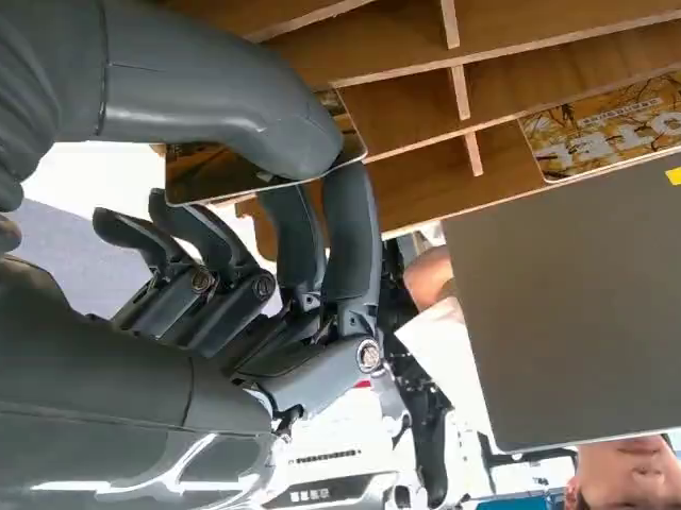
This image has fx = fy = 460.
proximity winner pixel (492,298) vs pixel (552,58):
Pixel (552,58).
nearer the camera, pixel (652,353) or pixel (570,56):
Pixel (570,56).
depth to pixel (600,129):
0.135m.
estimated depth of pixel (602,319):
0.258m.
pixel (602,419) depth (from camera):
0.234m.
